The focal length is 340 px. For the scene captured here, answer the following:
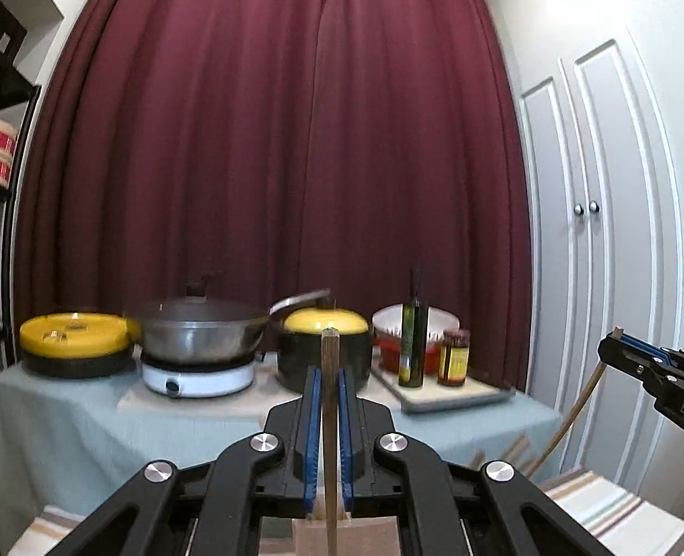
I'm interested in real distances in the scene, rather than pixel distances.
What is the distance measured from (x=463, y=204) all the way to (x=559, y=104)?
56.0 centimetres

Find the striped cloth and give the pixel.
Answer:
(606, 509)

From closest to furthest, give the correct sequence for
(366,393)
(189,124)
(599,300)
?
1. (366,393)
2. (599,300)
3. (189,124)

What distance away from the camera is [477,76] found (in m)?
1.04

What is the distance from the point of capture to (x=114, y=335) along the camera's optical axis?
59.8 centimetres

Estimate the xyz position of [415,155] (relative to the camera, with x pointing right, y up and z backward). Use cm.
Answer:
(25.2, 42.1, -110.0)

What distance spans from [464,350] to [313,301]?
39.0 centimetres

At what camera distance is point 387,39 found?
3.569 ft

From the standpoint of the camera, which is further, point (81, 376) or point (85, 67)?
point (85, 67)

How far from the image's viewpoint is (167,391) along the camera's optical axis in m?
0.55

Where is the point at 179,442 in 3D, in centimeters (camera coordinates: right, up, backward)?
(-28.0, -28.2, -49.1)

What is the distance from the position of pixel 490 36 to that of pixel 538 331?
119.3 cm

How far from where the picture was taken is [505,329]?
3.329 ft

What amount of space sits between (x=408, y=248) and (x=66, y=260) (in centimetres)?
115.3

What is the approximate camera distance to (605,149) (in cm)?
77.2

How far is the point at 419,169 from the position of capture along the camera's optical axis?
110.2 cm

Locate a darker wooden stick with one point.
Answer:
(330,432)

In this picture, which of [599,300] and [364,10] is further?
[364,10]

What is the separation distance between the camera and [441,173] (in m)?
1.11
